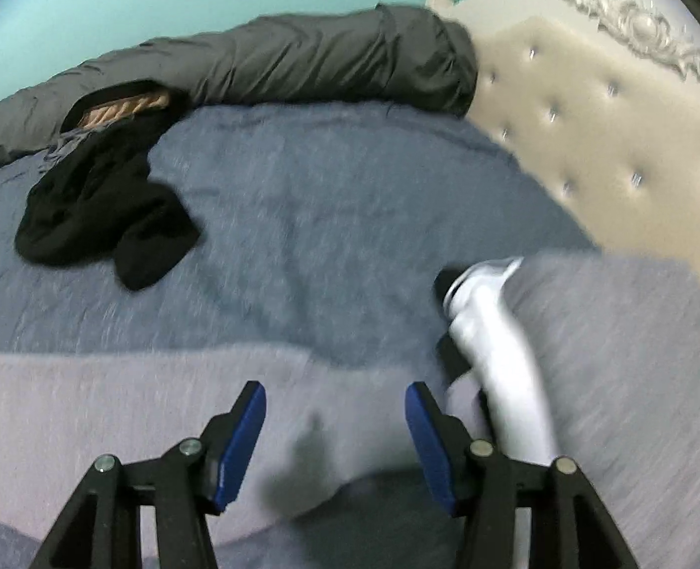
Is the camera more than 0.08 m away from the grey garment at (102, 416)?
yes

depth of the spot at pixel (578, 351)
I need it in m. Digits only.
0.11

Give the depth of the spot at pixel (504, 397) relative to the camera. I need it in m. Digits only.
0.14

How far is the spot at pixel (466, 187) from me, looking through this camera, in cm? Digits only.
40

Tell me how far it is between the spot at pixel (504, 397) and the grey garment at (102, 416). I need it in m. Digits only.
0.26

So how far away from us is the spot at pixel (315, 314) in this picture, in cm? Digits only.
25

